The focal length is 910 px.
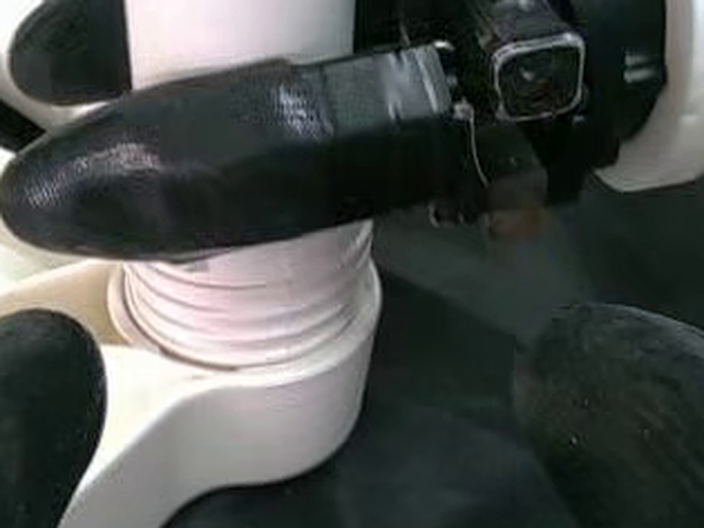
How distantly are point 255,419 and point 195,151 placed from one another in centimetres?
7.6

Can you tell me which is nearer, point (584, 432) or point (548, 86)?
point (584, 432)

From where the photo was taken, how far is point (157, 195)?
4.91 inches

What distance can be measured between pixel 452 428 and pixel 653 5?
0.108m

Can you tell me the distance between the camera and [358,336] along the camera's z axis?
19.1 centimetres

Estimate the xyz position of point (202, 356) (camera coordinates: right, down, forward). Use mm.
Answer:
(-30, 18, 178)

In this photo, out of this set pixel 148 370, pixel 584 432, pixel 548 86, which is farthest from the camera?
pixel 148 370

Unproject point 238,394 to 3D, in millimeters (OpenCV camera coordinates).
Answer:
(-22, 26, 177)

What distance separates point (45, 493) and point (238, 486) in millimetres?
120

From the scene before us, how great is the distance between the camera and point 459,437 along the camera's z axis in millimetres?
210

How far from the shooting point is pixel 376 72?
125mm

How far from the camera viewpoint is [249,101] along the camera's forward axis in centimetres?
12.5

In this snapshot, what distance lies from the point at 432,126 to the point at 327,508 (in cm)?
9.8

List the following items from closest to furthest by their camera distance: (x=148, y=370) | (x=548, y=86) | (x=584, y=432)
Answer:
1. (x=584, y=432)
2. (x=548, y=86)
3. (x=148, y=370)

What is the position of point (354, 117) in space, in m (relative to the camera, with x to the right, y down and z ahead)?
(0.000, -0.020, 0.126)

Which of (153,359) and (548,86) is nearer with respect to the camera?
(548,86)

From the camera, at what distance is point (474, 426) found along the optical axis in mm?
213

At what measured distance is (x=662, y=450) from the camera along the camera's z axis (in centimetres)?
7.6

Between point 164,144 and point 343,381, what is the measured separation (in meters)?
0.082

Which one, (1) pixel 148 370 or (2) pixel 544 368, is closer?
(2) pixel 544 368

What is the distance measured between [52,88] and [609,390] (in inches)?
5.63

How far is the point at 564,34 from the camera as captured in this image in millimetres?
123

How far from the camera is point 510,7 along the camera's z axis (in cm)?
12.4
